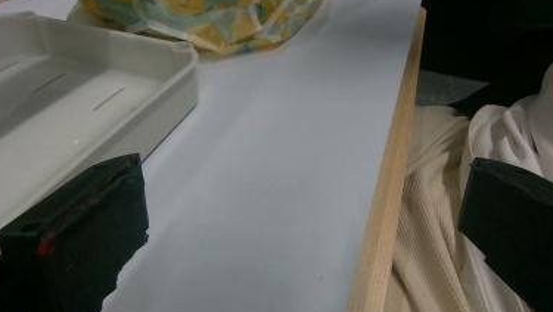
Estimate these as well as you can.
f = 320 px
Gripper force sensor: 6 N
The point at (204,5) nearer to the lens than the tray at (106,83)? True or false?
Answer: False.
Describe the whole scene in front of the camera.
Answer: A white surface with a light wood edge fills the middle of the view, with a white plastic tray on its left and something with a yellow and green pattern at the top. Cream-coloured fabric hangs or lies beyond the edge on the right. Dark gripper fingers show at the lower left and at the right.
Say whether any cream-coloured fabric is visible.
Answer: Yes, on the right.
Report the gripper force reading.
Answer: 6 N
